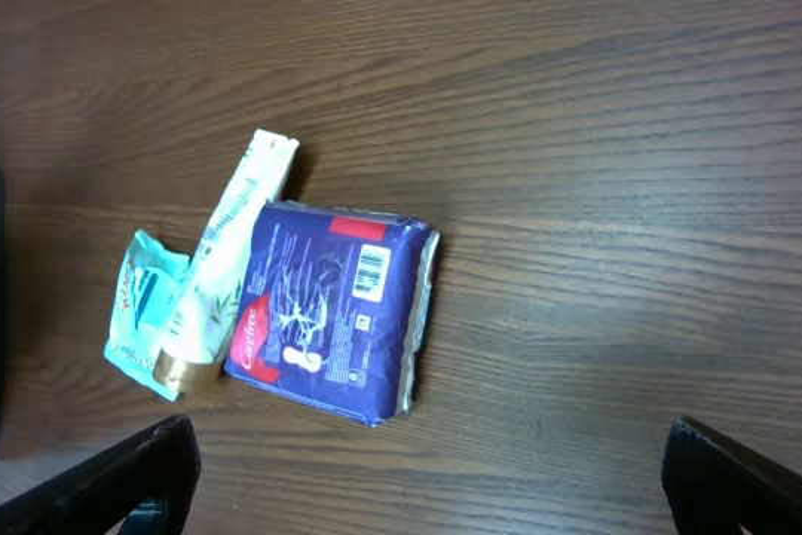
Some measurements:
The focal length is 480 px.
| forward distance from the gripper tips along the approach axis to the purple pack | 20 cm |
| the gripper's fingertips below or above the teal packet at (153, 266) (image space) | below |
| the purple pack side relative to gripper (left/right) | left |
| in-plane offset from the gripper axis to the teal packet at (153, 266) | 23 cm to the left; 10 cm down |
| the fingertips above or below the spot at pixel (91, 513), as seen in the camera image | above |
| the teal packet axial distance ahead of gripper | 29 cm |
